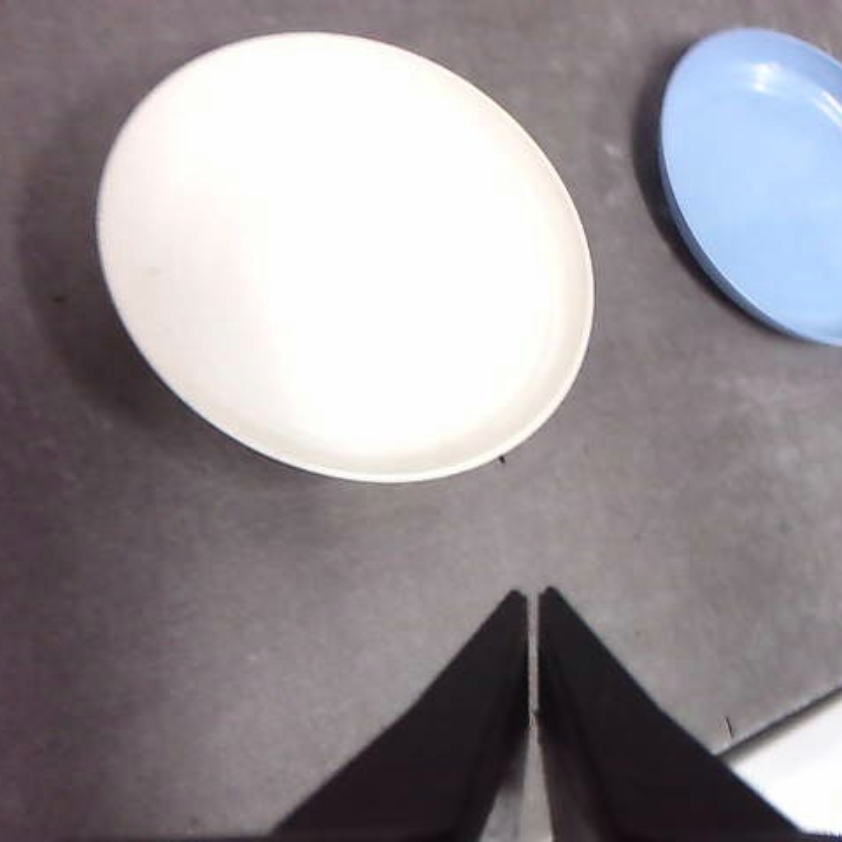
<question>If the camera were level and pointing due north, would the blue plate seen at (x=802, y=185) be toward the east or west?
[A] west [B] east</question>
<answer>B</answer>
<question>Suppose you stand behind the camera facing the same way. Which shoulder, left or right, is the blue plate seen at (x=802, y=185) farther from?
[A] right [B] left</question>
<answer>B</answer>
